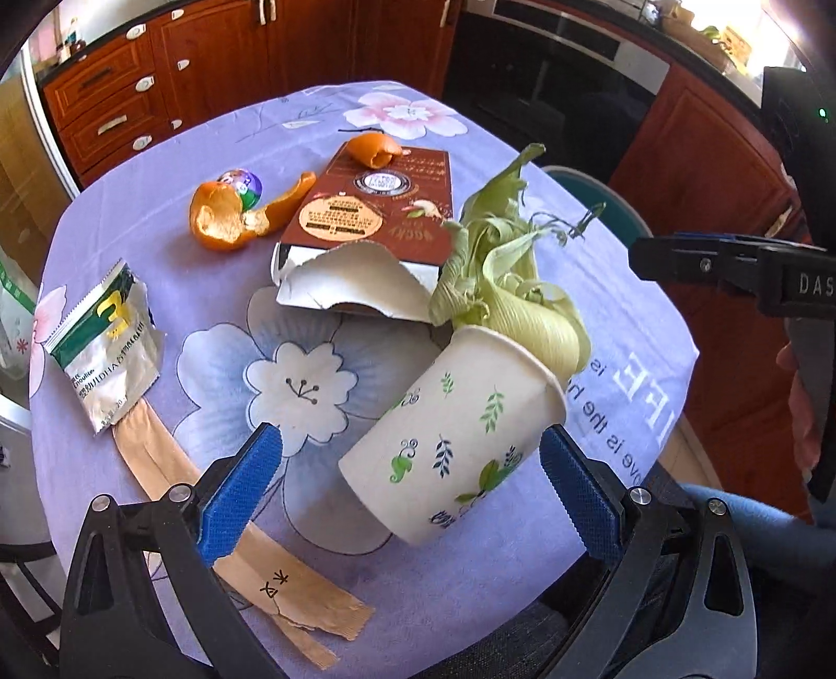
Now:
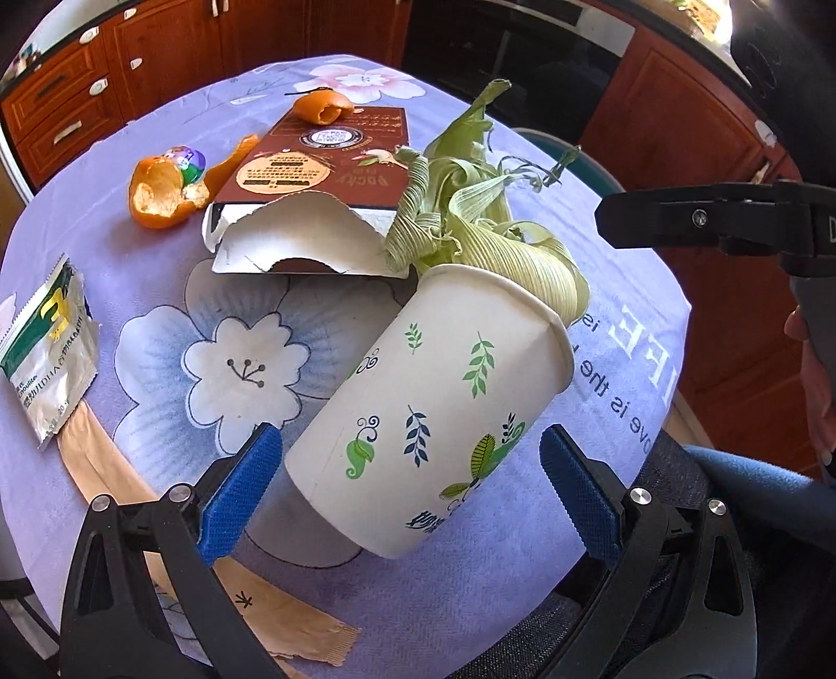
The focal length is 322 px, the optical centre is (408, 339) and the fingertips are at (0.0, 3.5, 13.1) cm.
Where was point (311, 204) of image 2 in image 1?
[366, 254]
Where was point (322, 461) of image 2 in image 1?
[371, 468]
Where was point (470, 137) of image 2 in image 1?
[506, 194]
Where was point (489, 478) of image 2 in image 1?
[493, 491]
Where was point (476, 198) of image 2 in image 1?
[507, 256]
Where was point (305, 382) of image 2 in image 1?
[352, 403]
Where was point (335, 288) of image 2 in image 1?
[381, 325]
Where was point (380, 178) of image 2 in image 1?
[426, 233]
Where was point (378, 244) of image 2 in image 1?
[422, 295]
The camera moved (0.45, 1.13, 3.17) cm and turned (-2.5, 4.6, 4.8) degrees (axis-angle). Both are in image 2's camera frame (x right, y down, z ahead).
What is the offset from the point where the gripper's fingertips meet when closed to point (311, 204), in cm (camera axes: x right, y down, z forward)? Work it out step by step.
Same point in image 1: (366, 254)
Lens distortion: too large to triangulate
Estimated depth: about 13.9 cm
Right of the camera: about -4.6 cm
Down from the camera: about -6.4 cm
Offset = (right, down, depth) - fingertips = (-4.6, -6.4, 13.9) - (0.0, 3.5, 13.1) = (-4.6, -9.9, 0.8) cm
Is that point where the fingertips would close? no
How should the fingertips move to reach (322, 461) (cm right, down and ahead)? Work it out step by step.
Same point in image 1: (371, 468)
Lens distortion: too large to triangulate
Estimated depth: about 7.7 cm
Right of the camera: about -2.2 cm
Down from the camera: about 3.2 cm
Offset = (right, down, depth) - fingertips = (-2.2, 3.2, 7.7) - (0.0, 3.5, 13.1) = (-2.2, -0.3, -5.4) cm
Is that point where the fingertips would close? no
